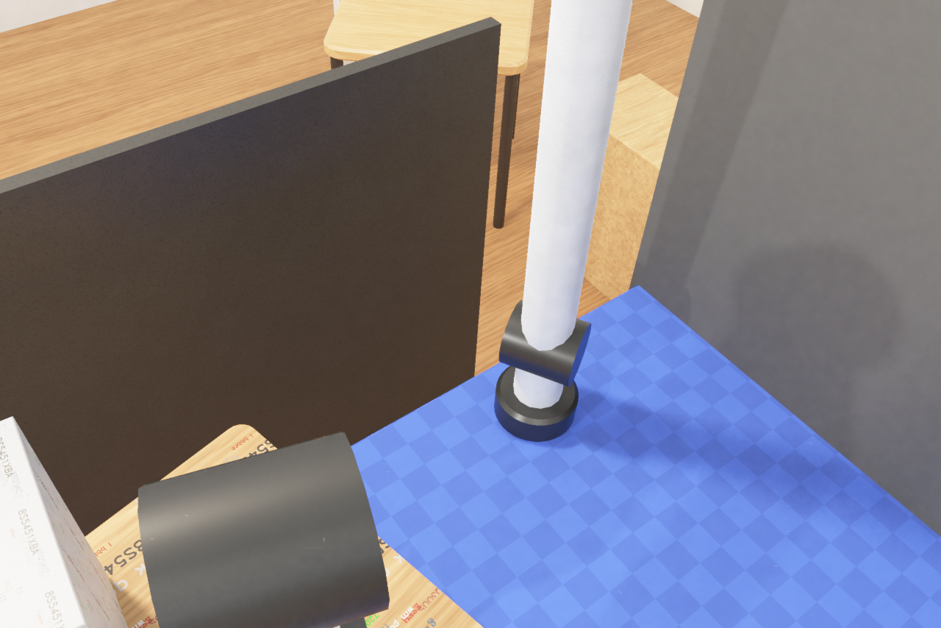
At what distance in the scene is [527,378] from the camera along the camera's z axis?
2.536ft

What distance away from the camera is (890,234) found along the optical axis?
675 millimetres

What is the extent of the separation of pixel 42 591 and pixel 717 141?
25.30 inches

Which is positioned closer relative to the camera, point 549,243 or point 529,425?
point 549,243

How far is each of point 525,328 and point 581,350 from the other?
5.9 centimetres

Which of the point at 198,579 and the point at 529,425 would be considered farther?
the point at 529,425

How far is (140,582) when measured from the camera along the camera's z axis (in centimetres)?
70.0

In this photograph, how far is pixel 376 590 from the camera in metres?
0.34

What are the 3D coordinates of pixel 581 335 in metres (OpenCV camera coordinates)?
(0.097, 0.019, 0.733)

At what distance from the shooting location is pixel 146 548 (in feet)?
1.03

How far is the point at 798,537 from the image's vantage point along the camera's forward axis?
0.76 m

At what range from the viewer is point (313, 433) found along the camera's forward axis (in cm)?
129.4

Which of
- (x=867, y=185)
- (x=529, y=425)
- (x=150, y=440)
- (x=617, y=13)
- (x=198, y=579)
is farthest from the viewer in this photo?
(x=150, y=440)

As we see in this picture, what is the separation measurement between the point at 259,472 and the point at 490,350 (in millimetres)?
1498

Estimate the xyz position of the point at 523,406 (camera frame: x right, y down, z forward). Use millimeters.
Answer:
(50, 87, 799)

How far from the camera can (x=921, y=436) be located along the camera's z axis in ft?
2.41

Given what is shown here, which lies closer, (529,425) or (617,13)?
(617,13)

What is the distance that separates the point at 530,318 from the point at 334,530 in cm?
40.5

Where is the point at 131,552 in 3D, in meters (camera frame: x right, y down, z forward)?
(-0.288, 0.203, 0.717)

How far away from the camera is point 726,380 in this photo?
877 millimetres

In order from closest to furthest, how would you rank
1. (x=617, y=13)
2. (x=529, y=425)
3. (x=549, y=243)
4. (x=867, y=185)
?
(x=617, y=13) < (x=549, y=243) < (x=867, y=185) < (x=529, y=425)

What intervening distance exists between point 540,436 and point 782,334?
25.5 centimetres

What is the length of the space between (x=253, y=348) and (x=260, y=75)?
167.0cm
